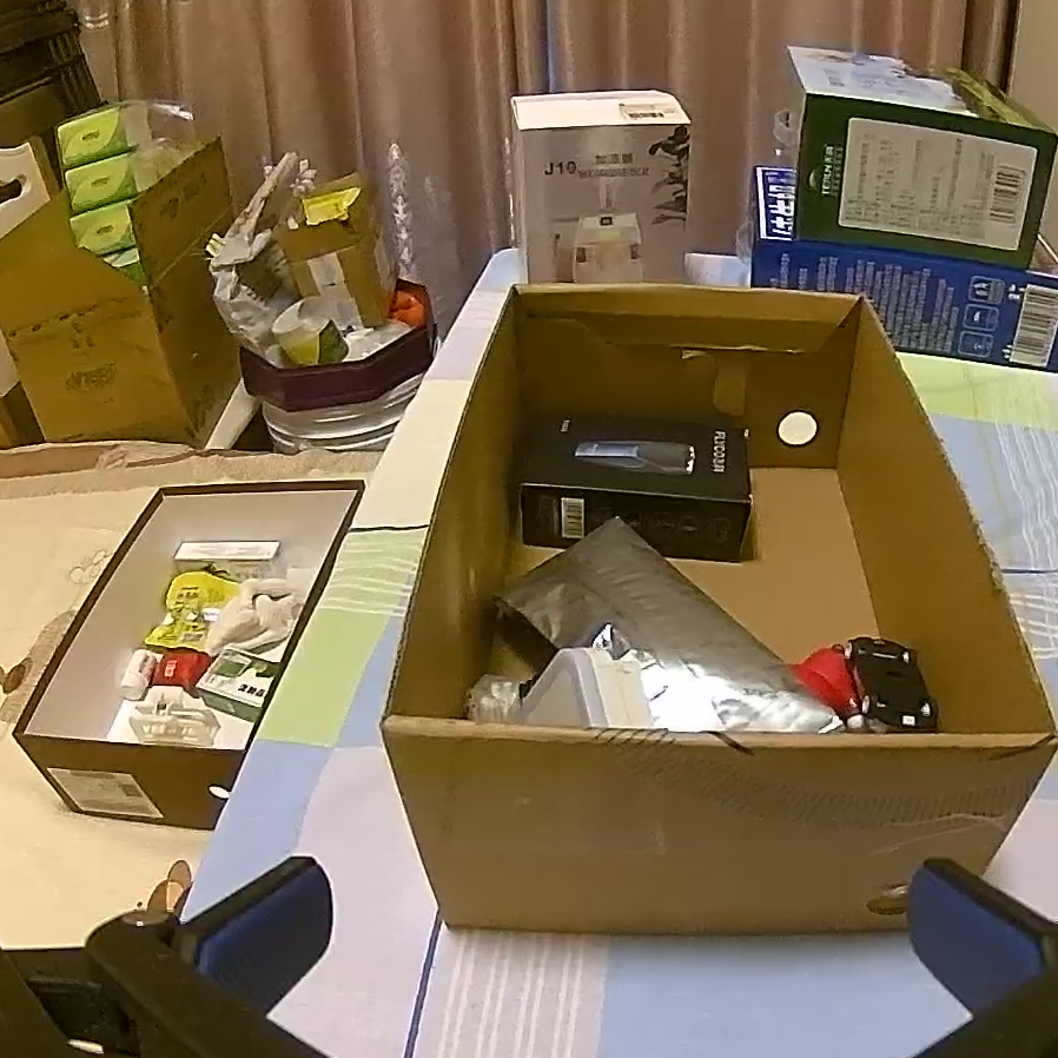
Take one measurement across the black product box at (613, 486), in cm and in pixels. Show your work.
Actual span ≈ 12.6 cm
Edges: (519, 482), (749, 493)
Apparent span = √((749 - 519)² + (493 - 482)²) = 230 px
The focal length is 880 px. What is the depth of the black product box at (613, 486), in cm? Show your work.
Distance = focal length × actual span / apparent span = 880 × 12.6 / 230 = 48.2 cm
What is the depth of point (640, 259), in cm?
66.9
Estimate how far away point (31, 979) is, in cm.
7.6
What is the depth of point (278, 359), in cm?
112.6
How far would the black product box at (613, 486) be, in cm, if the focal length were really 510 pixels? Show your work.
Distance = focal length × actual span / apparent span = 510 × 12.6 / 230 = 27.9 cm
